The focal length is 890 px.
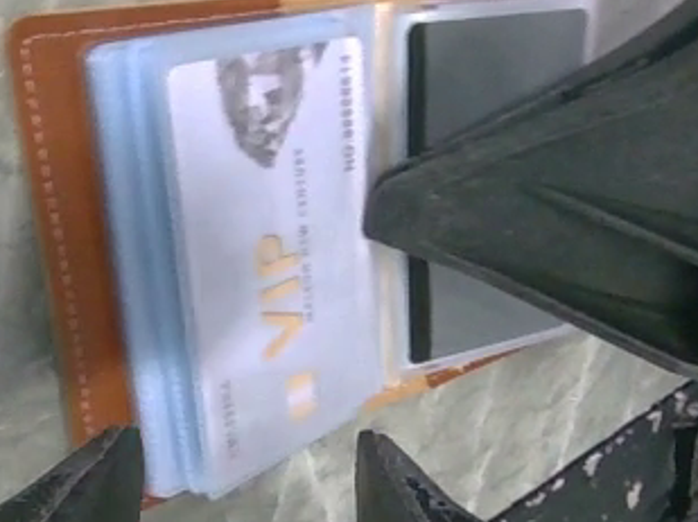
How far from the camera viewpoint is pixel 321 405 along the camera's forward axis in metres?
0.20

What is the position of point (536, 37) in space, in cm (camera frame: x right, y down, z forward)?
(4.7, -5.6, 23.5)

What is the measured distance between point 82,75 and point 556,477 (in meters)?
0.22

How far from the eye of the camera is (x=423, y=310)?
22.5cm

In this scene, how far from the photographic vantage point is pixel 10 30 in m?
0.15

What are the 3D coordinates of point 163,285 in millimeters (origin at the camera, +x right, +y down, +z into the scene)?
(-36, 5, 172)

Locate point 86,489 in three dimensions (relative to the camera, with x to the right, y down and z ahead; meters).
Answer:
(-0.033, 0.029, 0.107)

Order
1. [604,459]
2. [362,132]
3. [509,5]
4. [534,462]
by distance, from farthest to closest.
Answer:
[604,459] → [534,462] → [509,5] → [362,132]

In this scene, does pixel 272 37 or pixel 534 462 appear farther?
pixel 534 462

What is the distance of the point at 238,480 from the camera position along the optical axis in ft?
0.63

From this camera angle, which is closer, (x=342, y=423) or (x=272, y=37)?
(x=272, y=37)

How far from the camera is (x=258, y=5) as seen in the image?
185mm

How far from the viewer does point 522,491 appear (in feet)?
0.97

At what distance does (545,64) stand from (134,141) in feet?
0.40

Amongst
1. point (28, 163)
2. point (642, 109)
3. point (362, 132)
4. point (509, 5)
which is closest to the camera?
point (28, 163)

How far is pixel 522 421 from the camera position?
11.28 inches

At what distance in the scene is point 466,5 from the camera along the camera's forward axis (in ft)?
0.72

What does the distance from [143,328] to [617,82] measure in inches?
4.21

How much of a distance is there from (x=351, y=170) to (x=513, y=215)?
0.120 ft

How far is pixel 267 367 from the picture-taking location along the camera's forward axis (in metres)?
0.19

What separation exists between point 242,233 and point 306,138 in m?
0.02

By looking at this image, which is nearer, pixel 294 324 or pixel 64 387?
pixel 64 387

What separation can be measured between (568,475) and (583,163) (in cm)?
16.0
